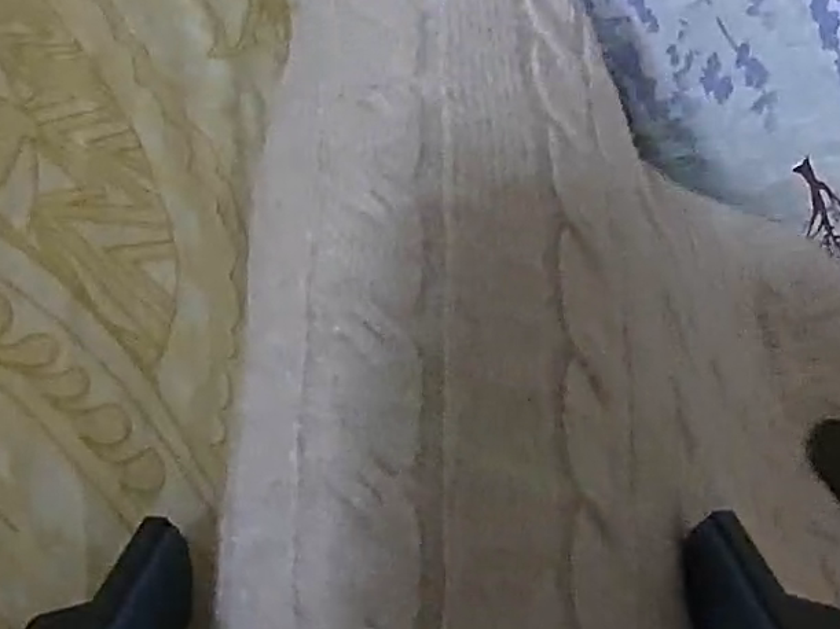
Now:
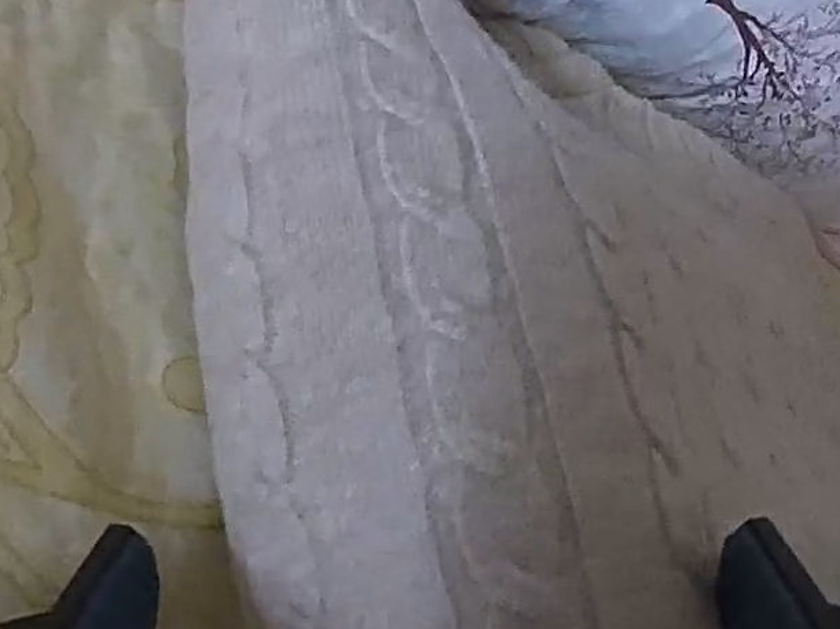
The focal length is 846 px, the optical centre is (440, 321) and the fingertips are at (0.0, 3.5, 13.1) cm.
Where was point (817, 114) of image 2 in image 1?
out of view
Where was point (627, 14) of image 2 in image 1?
[726, 174]
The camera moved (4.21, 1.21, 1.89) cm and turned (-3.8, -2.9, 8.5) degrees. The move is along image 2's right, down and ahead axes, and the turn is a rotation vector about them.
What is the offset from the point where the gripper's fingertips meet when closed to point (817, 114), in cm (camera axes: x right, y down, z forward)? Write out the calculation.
Same point in image 1: out of view, so can't triangulate
Estimated depth ≈ 30.2 cm
Right of the camera ≈ 14.8 cm
Down from the camera ≈ -8.1 cm
Offset = (right, down, depth) − fingertips = (14.8, -8.1, 30.2) − (0.0, 3.5, 13.1) = (14.8, -11.6, 17.1) cm
Between the fingers? no
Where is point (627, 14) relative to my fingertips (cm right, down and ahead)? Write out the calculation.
Same point in image 1: (726, 174)
Lens distortion: noticeable, but triangulation still works here
With the camera's turn undone = (726, 174) rotated by (3.8, 2.9, -8.5) degrees = (749, 67)
Shift in x = 749 − 627 = 122 px
Pixels from centre = 749 − 440 = 309 px
Depth = (focal length × move right − pixels from centre × move ahead) / shift = (846 × 4.21 − 309 × 1.89) / 122 = (3561.66 − 584.01) / 122 = 2977.65 / 122 = 24.4 cm
Right of the camera ≈ 5.8 cm
Down from the camera ≈ -9.5 cm
Offset = (right, down, depth) − fingertips = (5.8, -9.5, 24.4) − (0.0, 3.5, 13.1) = (5.8, -13.0, 11.3) cm
Between the fingers? no
